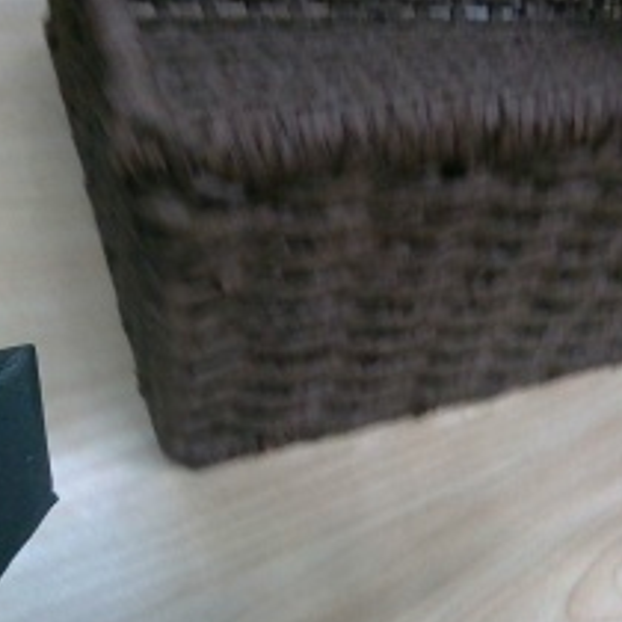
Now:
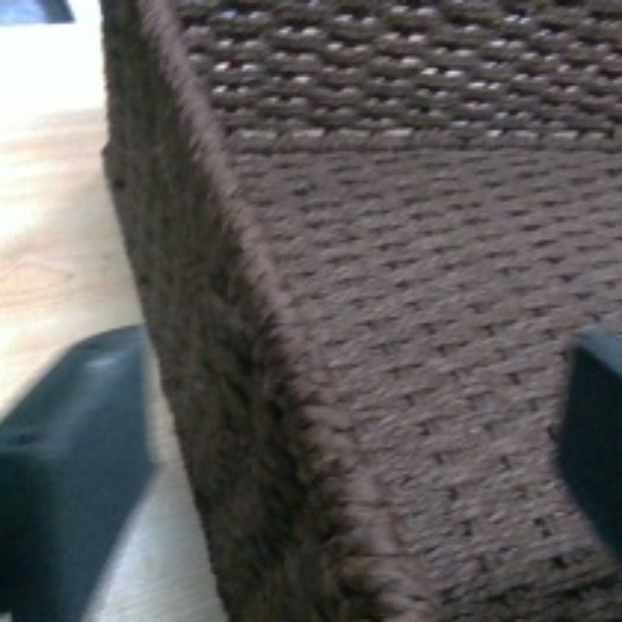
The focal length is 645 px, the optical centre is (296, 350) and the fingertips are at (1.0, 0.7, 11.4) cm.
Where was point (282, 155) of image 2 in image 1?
[208, 29]
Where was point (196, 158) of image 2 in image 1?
out of view
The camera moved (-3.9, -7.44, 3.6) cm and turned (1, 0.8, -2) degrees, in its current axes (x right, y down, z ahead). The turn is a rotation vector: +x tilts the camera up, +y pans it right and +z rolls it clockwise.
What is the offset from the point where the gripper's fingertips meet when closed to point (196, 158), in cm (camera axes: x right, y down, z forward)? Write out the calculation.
In image 1: out of view, so can't triangulate
Depth by eye ≈ 14.0 cm
Right of the camera = (x - centre x) * depth / focal length = (196 - 296) * 14.0 / 645 = -2.2 cm
Down from the camera = (y - centre y) * depth / focal length = (158 - 350) * 14.0 / 645 = -4.2 cm
From the fingertips = (right, down, depth) - fingertips = (-2.2, -4.2, 14.0) - (1.0, 0.7, 11.4) = (-3.2, -4.9, 2.6) cm
Between the fingers? no
